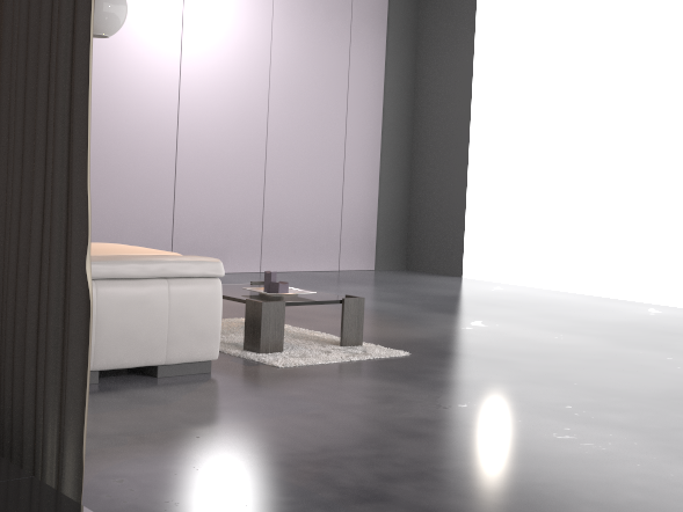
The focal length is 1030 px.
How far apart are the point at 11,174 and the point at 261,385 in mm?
2226

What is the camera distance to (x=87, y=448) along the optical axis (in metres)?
3.41

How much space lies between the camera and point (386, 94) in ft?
36.0

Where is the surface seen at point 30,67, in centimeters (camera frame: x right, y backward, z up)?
(-74, -245, 45)

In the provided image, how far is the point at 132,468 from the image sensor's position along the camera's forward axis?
321cm

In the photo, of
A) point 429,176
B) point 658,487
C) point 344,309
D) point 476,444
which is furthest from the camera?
point 429,176

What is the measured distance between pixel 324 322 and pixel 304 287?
2.16 metres

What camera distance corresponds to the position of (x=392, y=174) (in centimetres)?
1114

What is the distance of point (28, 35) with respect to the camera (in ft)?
8.01

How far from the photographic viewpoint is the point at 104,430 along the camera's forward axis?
366 centimetres

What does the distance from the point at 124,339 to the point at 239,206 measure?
5.46 metres

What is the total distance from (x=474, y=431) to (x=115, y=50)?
610 cm

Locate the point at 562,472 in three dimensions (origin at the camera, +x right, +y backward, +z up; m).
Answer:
(0.73, -3.39, -0.71)

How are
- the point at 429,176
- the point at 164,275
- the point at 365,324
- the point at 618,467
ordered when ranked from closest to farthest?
the point at 618,467 → the point at 164,275 → the point at 365,324 → the point at 429,176

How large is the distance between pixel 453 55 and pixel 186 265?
6.78 metres

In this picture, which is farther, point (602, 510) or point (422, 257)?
point (422, 257)

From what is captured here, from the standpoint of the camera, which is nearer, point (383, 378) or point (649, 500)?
point (649, 500)

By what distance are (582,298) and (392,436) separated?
5.72 metres

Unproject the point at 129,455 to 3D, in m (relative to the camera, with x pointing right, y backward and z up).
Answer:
(-0.68, -3.35, -0.64)

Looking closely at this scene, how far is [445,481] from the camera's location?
322 centimetres

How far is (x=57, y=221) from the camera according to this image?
2321 mm

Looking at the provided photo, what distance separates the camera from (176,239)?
9.47 metres

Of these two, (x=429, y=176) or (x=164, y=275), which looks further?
(x=429, y=176)
